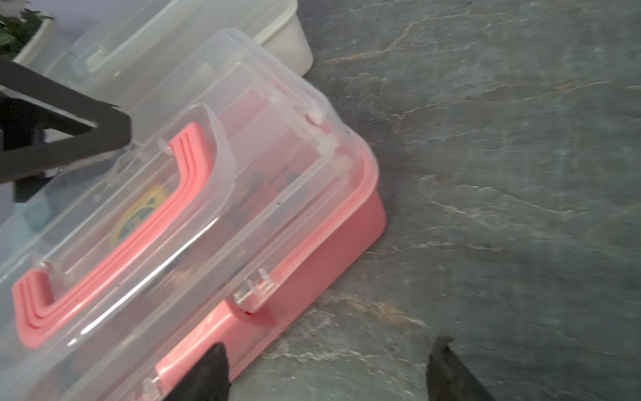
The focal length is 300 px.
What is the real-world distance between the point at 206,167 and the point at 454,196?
0.571 feet

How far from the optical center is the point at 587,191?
0.190m

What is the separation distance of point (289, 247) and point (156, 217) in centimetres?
6.6

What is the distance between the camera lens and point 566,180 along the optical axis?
197 mm

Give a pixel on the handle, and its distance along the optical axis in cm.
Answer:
[129,252], 14.3 cm

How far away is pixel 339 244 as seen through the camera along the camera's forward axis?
193 mm

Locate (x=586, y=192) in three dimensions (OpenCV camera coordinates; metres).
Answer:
(0.169, -0.005, 0.190)

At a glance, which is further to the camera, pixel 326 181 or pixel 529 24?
pixel 529 24

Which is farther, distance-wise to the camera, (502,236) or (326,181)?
(502,236)

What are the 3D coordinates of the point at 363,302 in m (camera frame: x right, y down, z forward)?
(0.031, 0.068, 0.217)

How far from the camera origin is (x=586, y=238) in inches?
7.06

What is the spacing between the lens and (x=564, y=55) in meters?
0.235

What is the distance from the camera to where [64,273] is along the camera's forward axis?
0.556 feet

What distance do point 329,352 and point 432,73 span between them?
0.802ft

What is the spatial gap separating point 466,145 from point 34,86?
25.8 centimetres

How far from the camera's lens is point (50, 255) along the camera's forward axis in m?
0.175

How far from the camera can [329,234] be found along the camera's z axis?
0.163 metres

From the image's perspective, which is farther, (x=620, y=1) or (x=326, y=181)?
(x=620, y=1)
